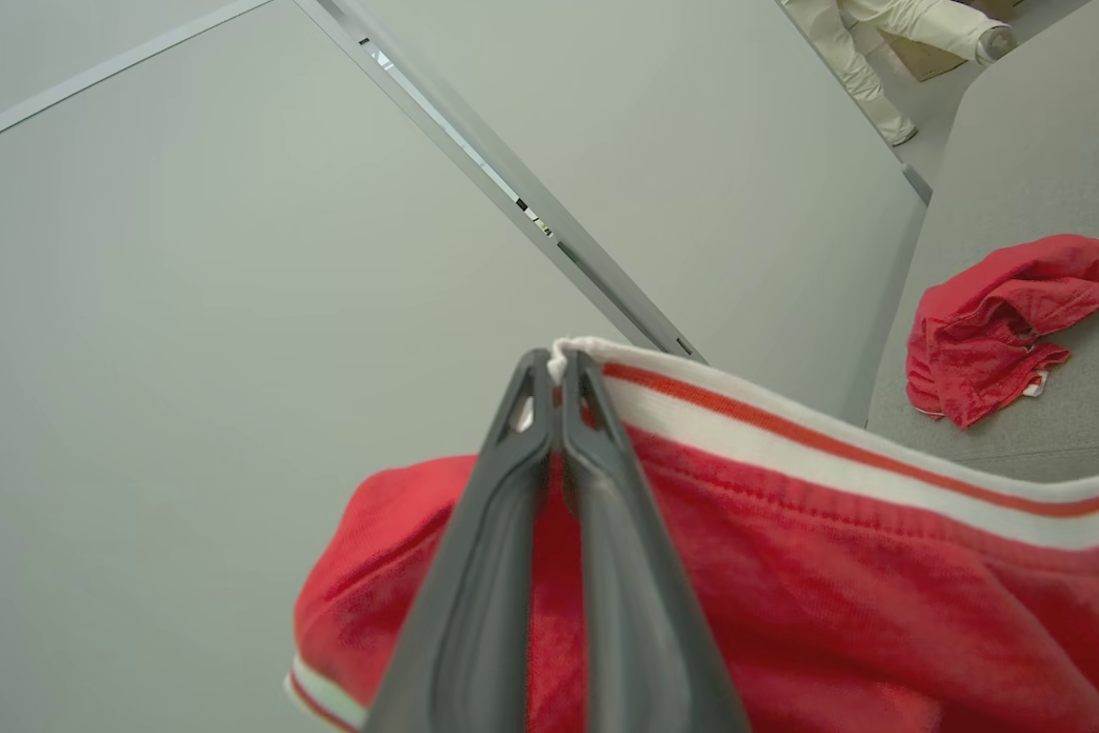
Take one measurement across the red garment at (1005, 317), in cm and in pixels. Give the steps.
Physical size ≈ 12.9 cm
Edges: (975, 264), (1042, 382)
Apparent size = √((1042 − 975)² + (382 − 264)²) = 136 px
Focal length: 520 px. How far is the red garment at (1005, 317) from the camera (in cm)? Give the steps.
Depth = focal length × physical size / apparent size = 520 × 12.9 / 136 = 49.3 cm
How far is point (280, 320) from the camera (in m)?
0.55
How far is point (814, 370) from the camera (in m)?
0.99
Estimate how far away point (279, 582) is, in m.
0.51
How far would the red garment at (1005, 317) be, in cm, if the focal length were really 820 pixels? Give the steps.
Depth = focal length × physical size / apparent size = 820 × 12.9 / 136 = 77.8 cm
